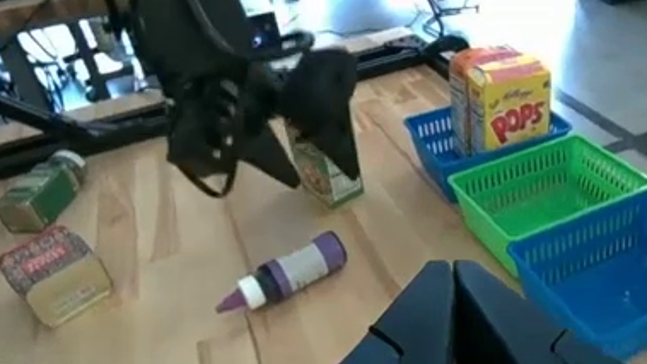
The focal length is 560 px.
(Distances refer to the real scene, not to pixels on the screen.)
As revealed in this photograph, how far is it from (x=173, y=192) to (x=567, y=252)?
456 mm

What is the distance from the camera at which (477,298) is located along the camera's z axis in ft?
0.27

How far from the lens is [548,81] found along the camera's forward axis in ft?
1.68

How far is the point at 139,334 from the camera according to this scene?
1.651 ft

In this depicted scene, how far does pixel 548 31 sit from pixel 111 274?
118.19 inches

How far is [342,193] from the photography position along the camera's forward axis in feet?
1.95

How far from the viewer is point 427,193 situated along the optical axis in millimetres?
591

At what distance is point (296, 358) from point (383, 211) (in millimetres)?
193

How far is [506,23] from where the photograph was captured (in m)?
3.21

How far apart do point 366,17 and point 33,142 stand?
287.3cm

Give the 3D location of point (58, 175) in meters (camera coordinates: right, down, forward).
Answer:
(-0.303, -0.007, 0.698)

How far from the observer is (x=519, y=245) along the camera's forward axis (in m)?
0.42

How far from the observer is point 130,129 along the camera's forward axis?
810 mm

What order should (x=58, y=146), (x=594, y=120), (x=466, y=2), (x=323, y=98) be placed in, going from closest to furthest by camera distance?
(x=323, y=98)
(x=58, y=146)
(x=594, y=120)
(x=466, y=2)

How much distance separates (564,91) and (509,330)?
8.634ft

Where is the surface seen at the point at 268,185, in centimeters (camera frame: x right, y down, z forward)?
(-6.0, 0.4, 66.3)

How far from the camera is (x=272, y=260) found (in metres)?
0.50

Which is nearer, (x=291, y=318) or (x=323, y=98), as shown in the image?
(x=323, y=98)

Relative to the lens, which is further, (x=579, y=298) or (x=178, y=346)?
(x=178, y=346)

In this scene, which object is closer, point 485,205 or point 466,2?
point 485,205

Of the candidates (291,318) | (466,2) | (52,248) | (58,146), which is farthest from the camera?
(466,2)

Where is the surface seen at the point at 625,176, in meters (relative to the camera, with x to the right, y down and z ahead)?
(0.275, -0.005, 0.473)

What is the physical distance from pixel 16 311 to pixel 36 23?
4.309ft
